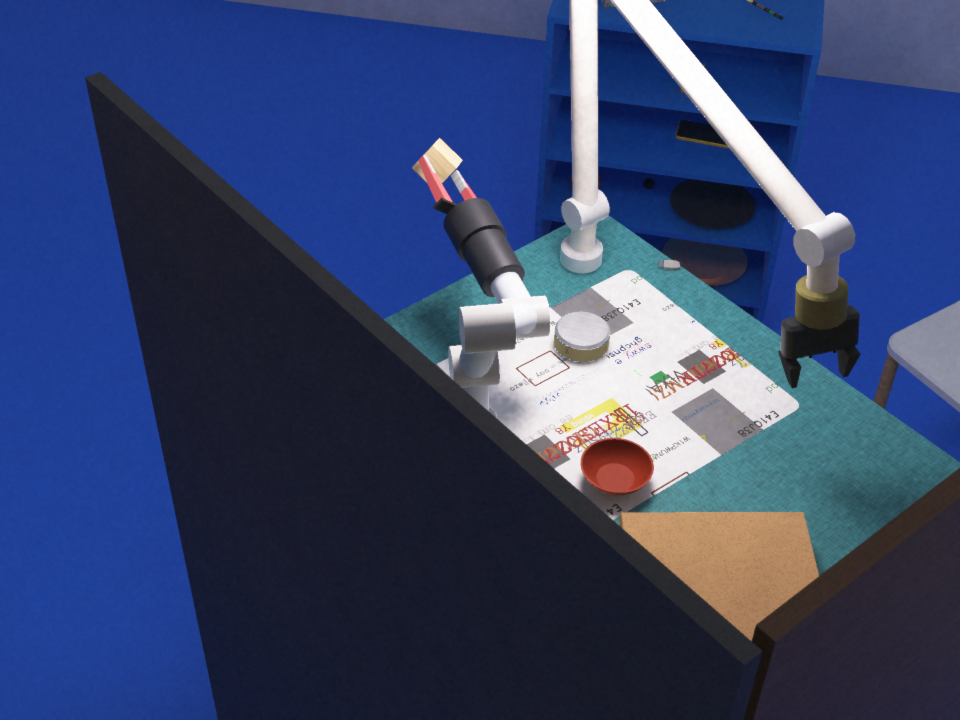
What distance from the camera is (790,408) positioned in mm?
2050

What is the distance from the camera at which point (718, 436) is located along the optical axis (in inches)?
78.98

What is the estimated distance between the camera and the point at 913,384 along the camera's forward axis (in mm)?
3446

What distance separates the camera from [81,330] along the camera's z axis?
3.531m

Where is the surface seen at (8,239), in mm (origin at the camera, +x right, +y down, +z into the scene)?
(-1287, -329, 3788)

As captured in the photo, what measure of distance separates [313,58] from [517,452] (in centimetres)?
350.7

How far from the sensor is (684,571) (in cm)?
177.1

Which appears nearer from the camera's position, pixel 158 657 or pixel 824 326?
pixel 824 326

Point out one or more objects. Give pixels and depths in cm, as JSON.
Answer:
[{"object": "cube", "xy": [440, 160], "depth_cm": 211.4}]

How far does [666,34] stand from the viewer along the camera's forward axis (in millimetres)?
1860

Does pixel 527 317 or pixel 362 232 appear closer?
pixel 527 317

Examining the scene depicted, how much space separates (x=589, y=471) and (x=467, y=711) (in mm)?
503

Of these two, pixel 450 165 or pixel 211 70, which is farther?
pixel 211 70

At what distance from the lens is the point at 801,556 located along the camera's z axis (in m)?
1.792

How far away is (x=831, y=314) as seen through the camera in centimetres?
179.5

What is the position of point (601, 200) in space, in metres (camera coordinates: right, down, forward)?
(0.192, -0.252, 2.195)

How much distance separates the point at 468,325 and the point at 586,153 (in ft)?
1.792

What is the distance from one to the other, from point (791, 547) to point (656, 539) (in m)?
0.175
